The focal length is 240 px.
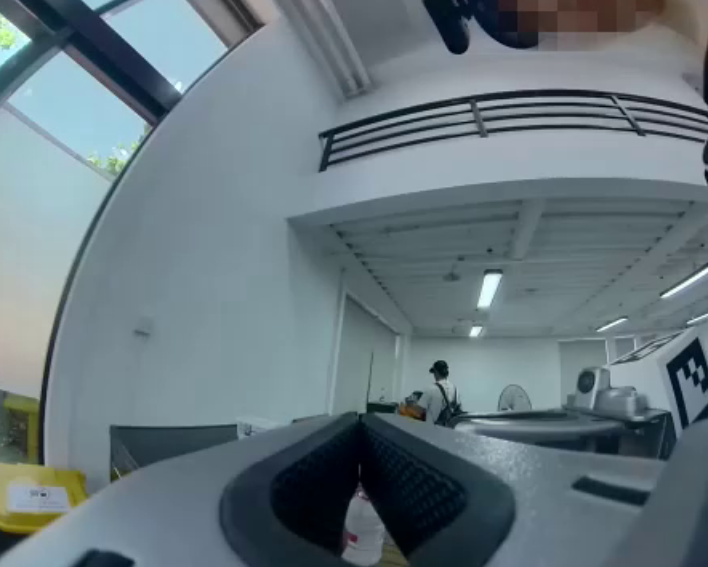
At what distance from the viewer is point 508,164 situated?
131.2cm

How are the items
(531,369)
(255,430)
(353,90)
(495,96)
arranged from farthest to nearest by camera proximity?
(531,369)
(353,90)
(495,96)
(255,430)

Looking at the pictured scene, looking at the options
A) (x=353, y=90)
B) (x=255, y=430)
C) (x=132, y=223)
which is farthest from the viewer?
(x=353, y=90)

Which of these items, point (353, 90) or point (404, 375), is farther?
point (404, 375)

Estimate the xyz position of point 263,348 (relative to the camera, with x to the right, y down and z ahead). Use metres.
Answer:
(-0.657, 0.468, 1.646)

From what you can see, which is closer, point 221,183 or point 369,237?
point 221,183

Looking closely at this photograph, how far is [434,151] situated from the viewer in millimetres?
1574

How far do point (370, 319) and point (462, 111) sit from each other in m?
3.253

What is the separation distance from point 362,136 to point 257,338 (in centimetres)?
215.2

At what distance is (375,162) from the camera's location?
5.781 feet

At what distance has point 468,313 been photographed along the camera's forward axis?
175.04 inches

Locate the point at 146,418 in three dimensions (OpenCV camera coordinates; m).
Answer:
(-1.004, 0.641, 0.842)

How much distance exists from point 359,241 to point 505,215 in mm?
1518

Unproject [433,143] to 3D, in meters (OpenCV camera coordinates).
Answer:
(0.696, -1.242, 1.928)

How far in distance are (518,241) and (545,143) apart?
971 millimetres

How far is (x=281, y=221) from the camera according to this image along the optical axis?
1.897 meters

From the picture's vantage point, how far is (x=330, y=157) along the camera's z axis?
7.706 ft

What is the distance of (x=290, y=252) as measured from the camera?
6.577 ft

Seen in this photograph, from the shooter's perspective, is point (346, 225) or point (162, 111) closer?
point (162, 111)

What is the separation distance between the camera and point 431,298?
4033 mm

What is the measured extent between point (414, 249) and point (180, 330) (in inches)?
93.57

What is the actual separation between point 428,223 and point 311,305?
4.525 feet

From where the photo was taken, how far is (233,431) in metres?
0.854
